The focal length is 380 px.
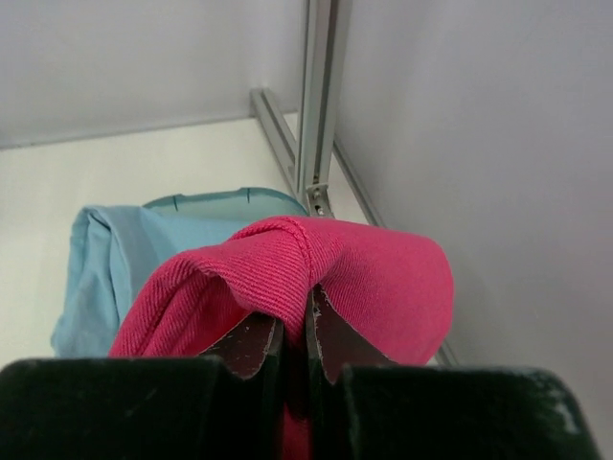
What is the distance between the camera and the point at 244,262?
106 millimetres

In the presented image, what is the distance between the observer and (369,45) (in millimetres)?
559

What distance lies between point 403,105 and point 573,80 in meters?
0.249

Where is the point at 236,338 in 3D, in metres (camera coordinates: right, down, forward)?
(-0.016, 0.024, 0.086)

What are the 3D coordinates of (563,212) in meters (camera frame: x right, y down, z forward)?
(0.212, -0.017, 0.306)

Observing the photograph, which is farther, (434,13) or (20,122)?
(20,122)

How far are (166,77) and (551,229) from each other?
65.4 cm

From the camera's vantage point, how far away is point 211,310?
0.126m

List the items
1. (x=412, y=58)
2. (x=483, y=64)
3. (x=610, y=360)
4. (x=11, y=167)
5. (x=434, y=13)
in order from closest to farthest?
(x=610, y=360), (x=483, y=64), (x=434, y=13), (x=412, y=58), (x=11, y=167)

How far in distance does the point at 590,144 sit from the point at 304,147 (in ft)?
1.027

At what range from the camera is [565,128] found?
0.285m

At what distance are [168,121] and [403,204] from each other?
49.6 centimetres

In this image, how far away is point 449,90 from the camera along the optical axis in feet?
1.342

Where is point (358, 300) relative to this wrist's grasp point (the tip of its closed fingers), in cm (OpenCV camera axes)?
(2.6, 0.8, 0.9)

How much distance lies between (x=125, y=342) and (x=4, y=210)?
2.040 ft

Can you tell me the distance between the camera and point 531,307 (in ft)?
1.186

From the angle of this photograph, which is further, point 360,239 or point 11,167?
point 11,167

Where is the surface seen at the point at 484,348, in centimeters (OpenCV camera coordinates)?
(21.1, 13.7, 44.3)

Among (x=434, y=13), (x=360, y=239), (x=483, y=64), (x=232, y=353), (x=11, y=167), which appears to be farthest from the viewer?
(x=11, y=167)

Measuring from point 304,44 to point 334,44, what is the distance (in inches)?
1.46

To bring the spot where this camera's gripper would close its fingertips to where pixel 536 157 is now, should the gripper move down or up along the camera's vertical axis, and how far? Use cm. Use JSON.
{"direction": "up", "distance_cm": 8.5}

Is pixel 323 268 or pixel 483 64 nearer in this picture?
pixel 323 268

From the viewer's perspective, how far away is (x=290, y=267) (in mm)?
110

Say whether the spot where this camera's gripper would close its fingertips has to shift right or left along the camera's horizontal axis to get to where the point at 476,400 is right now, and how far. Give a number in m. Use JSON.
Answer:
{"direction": "right", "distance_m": 0.018}

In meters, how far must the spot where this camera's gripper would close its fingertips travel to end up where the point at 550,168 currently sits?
0.270

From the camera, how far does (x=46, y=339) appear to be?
46.3 cm

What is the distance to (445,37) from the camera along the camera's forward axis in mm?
396
